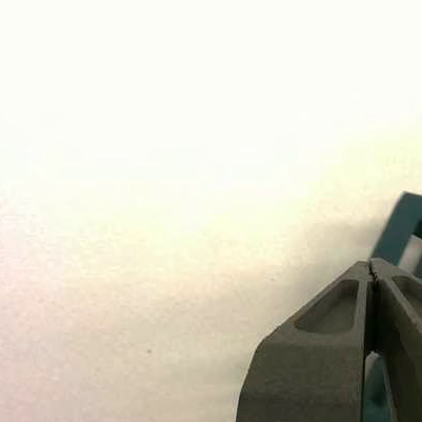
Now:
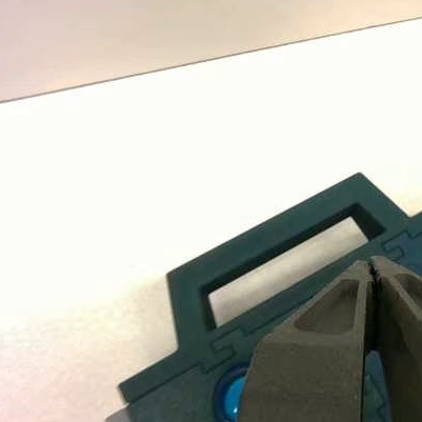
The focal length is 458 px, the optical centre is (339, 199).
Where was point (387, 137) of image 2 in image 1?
out of view
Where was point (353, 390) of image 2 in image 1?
on the gripper
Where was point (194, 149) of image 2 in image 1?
[379, 10]
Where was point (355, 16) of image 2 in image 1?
out of view
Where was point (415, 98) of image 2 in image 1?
out of view
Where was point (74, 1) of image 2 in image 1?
out of view
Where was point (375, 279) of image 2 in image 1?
on the gripper
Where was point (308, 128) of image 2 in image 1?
out of view
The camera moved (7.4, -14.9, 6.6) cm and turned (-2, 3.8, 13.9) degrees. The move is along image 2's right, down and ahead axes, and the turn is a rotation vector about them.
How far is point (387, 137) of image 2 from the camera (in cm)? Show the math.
Same point in image 1: out of view, so can't triangulate
Depth: about 36.1 cm
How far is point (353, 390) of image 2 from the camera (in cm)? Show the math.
Same point in image 1: it moves with the camera, so can't triangulate
Depth: about 7.0 cm
